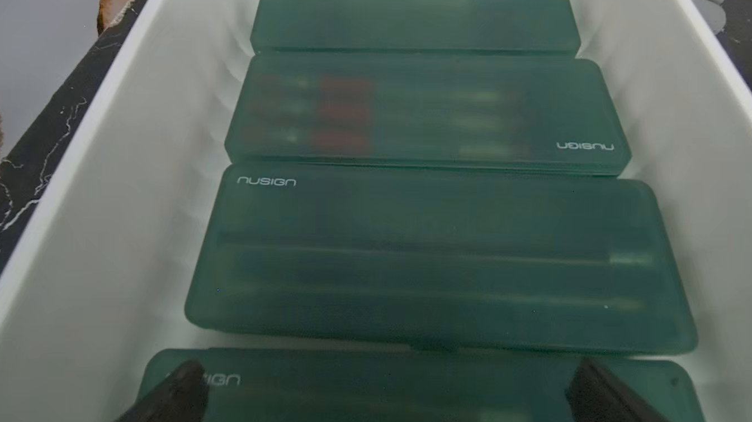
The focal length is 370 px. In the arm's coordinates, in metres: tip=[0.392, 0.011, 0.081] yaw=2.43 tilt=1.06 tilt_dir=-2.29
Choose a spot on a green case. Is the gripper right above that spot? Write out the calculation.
Green case: at (325, 9)
Where the gripper would land: (391, 396)
Gap right in the picture ~ -0.041 m
Gap up in the picture ~ 0.190 m
Picture right, in the arm's axes = (cos(yaw), sin(yaw)) = (cos(2.43), sin(2.43)) = (-0.757, 0.653)
Picture up, in the arm's axes = (-sin(yaw), cos(yaw)) = (-0.653, -0.757)
Move = gap right * picture right + gap up * picture up = -0.041 * (-0.757, 0.653) + 0.190 * (-0.653, -0.757) = (-0.093, -0.171) m
Target = tip + move = (0.392, 0.011) + (-0.093, -0.171) = (0.299, -0.160) m
Length of the move = sqrt((-0.093)**2 + (-0.171)**2) = 0.195 m
Lined up (within 0.02 m)? 0.195 >= 0.02, so no
